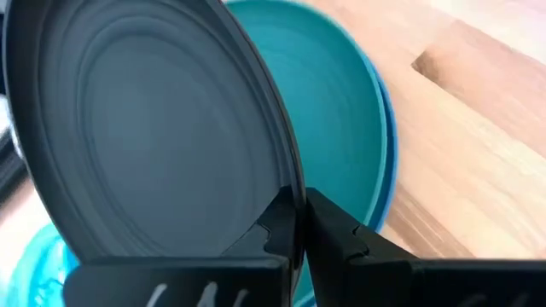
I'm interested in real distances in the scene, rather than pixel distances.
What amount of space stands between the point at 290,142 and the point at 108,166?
0.398 ft

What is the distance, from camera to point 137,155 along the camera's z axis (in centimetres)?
14.9

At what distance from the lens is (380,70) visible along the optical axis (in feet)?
0.684

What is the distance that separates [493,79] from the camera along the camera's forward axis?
0.179 m

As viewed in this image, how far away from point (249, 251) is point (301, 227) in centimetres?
3.6

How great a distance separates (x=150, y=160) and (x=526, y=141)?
21.9 centimetres

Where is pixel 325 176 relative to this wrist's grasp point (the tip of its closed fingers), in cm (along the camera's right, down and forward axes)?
(2.4, -0.5, 7.8)

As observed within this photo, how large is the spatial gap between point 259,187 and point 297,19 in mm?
140

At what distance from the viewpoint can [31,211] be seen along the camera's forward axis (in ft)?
1.081

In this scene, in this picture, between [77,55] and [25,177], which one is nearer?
[77,55]

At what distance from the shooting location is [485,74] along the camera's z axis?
181mm

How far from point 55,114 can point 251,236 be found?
0.162 meters

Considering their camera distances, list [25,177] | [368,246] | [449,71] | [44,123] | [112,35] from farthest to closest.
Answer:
[25,177], [449,71], [44,123], [112,35], [368,246]

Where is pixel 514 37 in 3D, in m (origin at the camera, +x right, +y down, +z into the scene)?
(0.157, -0.078, 0.180)

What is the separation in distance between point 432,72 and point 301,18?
10.1 cm

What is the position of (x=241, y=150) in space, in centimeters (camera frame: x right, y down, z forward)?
(-1.5, -0.3, 12.5)

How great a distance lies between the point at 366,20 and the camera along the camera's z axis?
0.728 feet

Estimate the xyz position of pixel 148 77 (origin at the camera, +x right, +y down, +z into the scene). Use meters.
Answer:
(-0.062, -0.039, 0.135)

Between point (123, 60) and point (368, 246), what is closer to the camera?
point (368, 246)

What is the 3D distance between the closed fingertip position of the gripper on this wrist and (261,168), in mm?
24

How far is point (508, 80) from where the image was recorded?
17.5cm

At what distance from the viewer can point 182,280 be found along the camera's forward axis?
0.112 ft

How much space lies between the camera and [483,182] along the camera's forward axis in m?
0.168

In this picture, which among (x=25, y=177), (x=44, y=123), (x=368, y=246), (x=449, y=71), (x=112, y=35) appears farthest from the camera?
(x=25, y=177)

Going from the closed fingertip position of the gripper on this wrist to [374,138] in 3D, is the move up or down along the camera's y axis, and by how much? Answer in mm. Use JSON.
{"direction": "up", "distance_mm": 30}

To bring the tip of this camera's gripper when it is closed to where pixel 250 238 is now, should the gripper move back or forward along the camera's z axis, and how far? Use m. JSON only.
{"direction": "back", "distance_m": 0.042}

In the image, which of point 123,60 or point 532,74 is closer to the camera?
point 123,60
